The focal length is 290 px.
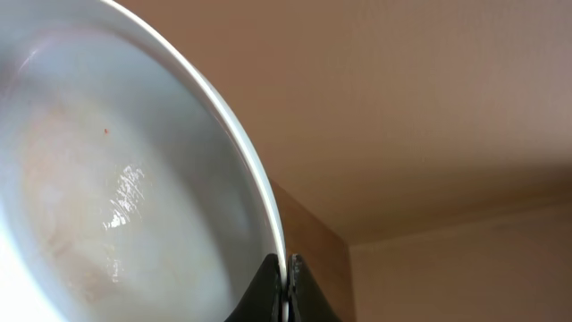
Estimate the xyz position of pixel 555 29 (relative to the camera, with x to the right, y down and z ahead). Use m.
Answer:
(0.343, -0.164, 0.363)

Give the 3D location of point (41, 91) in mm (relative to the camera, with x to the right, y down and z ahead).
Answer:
(-100, -28, 119)

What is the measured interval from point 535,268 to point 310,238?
486 millimetres

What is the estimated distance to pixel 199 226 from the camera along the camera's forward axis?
11.4cm

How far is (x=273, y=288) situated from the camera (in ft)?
0.225

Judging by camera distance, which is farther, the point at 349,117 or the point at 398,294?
the point at 398,294

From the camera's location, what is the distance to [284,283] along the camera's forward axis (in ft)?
0.260

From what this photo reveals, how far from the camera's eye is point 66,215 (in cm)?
12.4

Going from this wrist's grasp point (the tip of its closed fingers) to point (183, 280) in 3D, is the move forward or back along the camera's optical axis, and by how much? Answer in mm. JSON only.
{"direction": "forward", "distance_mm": 22}

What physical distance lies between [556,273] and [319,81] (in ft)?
2.098

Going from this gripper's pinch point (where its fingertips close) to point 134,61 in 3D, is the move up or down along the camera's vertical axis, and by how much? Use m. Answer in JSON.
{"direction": "up", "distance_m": 0.071}

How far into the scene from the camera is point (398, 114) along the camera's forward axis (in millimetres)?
478

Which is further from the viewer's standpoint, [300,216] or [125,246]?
[300,216]

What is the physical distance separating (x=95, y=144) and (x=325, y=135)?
0.433 meters

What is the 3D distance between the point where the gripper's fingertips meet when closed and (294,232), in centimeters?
58.5

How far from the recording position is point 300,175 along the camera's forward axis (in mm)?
622

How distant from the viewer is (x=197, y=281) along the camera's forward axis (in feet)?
0.380

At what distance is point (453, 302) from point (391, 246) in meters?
0.191

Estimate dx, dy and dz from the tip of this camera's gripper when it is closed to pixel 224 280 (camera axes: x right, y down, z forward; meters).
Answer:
(-0.023, 0.012, 0.019)

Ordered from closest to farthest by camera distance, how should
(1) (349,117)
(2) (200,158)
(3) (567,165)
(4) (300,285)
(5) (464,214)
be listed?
1. (4) (300,285)
2. (2) (200,158)
3. (1) (349,117)
4. (3) (567,165)
5. (5) (464,214)

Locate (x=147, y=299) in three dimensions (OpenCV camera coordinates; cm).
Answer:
(-5.7, 5.9, 12.1)

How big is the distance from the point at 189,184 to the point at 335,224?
28.79 inches

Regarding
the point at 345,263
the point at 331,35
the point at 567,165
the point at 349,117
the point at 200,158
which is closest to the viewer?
the point at 200,158

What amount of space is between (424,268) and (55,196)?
0.805 metres

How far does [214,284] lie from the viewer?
0.376 feet

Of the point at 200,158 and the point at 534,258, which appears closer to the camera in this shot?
the point at 200,158

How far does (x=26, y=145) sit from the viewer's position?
0.123m
